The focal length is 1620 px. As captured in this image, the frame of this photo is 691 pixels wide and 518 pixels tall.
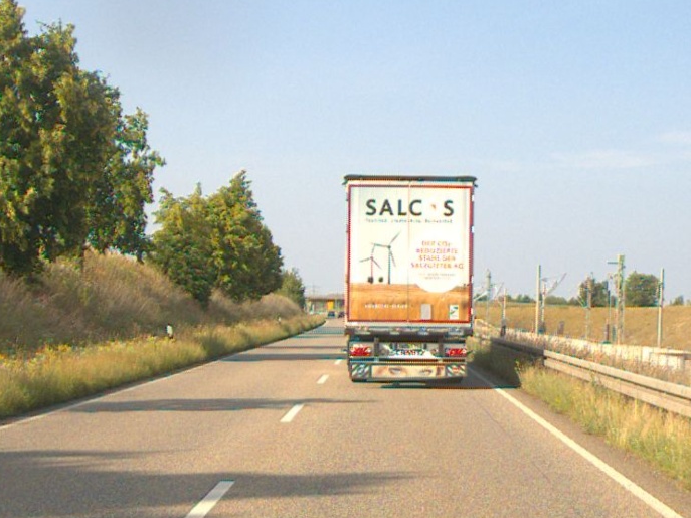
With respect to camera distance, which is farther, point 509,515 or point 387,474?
point 387,474

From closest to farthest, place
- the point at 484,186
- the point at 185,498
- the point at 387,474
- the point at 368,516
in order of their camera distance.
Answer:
the point at 368,516
the point at 185,498
the point at 387,474
the point at 484,186

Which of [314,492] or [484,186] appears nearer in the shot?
[314,492]

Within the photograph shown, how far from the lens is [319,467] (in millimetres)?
16137

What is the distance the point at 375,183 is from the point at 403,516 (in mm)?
19271

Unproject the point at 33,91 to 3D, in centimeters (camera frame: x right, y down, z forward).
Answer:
(-919, -474, 4885)

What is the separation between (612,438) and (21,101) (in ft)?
106

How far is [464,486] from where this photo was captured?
571 inches

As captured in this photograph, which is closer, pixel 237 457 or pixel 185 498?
pixel 185 498

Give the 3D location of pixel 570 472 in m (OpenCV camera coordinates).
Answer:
(2.22, 2.00, 15.84)

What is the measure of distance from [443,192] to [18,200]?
18945mm

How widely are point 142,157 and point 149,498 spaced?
49488 millimetres

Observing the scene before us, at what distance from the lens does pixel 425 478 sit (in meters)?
15.2

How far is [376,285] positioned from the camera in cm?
3119

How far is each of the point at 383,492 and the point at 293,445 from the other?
16.2ft

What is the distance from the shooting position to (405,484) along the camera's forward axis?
48.1 ft

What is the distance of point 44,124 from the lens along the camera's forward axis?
4837cm

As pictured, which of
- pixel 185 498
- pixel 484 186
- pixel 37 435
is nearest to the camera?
pixel 185 498

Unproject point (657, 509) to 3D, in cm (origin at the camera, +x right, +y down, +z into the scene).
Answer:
(250, 191, 1288)

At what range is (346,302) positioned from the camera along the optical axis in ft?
103

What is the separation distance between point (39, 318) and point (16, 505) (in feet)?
109

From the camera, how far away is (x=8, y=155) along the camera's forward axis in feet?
155

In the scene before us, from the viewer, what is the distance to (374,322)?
31250 mm
